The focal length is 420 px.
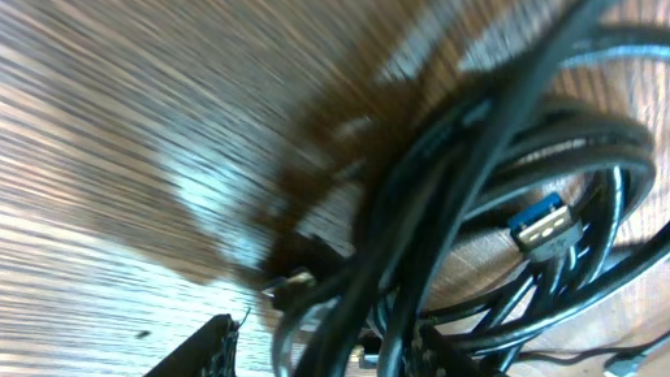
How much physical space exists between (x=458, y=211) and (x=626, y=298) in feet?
0.901

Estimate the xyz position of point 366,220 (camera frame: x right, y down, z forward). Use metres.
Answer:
(0.008, 0.008, 0.103)

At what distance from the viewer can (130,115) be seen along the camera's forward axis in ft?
0.202

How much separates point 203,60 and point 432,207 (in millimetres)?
49

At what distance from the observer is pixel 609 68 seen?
0.314 feet

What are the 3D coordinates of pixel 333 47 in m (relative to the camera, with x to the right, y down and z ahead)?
(0.000, -0.022, 0.067)

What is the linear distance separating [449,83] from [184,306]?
0.078 m

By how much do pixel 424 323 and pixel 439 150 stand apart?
36 millimetres

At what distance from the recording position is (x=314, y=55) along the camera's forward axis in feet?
0.218

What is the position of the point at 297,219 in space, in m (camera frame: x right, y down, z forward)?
(-0.008, 0.007, 0.093)

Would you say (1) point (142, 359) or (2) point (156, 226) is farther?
(1) point (142, 359)

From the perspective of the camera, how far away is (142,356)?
110 millimetres

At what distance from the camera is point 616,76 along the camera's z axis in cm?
9.9

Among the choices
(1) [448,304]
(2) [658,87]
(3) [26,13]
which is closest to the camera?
(3) [26,13]

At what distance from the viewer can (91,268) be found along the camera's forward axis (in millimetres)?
80

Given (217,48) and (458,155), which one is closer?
(217,48)

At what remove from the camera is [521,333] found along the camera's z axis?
0.137 m

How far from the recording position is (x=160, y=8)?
5.3 centimetres

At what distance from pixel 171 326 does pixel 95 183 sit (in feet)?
0.169

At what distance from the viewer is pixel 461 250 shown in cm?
13.4

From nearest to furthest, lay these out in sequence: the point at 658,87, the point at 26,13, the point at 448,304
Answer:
the point at 26,13 → the point at 658,87 → the point at 448,304
